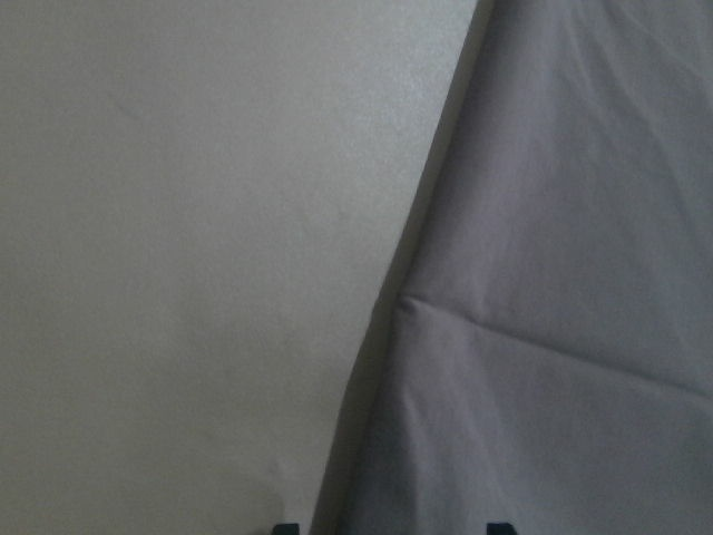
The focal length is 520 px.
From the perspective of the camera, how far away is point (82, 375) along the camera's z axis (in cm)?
13.2

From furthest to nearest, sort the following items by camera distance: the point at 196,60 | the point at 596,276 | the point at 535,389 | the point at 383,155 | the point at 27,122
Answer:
the point at 596,276 > the point at 535,389 > the point at 383,155 > the point at 196,60 > the point at 27,122

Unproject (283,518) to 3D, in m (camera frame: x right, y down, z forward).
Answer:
(-0.022, 0.073, 0.152)

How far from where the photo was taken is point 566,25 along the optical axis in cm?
22.7

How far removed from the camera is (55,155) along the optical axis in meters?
0.134

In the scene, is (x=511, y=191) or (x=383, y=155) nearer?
(x=383, y=155)

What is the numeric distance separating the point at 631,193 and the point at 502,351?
0.106 metres

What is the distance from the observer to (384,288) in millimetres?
175

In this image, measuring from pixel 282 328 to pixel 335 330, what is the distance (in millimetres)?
18

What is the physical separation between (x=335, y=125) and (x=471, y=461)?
4.99 inches

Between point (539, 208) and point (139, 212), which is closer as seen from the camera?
point (139, 212)

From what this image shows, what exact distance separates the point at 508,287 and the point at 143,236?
13.1 cm

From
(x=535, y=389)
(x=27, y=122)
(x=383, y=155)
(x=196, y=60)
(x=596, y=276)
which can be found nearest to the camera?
(x=27, y=122)

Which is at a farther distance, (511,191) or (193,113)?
(511,191)

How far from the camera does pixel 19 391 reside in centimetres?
12.5

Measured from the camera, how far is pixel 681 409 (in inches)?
9.58

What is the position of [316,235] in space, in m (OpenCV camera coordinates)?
(-0.013, -0.011, 0.165)

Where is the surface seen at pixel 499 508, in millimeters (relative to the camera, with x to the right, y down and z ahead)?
(52, 87, 189)

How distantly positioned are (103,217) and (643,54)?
25.4cm

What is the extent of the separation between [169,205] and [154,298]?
0.026 m

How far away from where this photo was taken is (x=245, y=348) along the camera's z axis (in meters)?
0.151

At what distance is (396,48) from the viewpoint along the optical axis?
0.612 feet

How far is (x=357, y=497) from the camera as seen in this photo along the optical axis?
163mm
